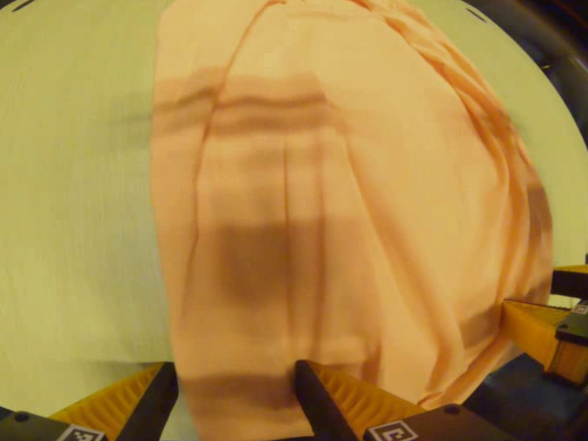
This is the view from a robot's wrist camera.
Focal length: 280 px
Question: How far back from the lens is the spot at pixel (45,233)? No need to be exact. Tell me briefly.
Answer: 0.11 metres from the camera.

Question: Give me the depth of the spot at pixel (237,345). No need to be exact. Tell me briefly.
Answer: About 0.12 metres from the camera.

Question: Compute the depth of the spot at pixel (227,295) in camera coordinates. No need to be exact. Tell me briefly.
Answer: 0.12 metres or so.

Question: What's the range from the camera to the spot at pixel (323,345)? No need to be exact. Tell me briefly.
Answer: 0.13 metres from the camera.

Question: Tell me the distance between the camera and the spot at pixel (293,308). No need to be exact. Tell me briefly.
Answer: Around 0.13 metres.

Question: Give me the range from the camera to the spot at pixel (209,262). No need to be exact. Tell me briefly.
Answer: The depth is 0.12 metres.

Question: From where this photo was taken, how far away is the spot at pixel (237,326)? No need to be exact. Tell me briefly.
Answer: 0.12 metres, roughly.

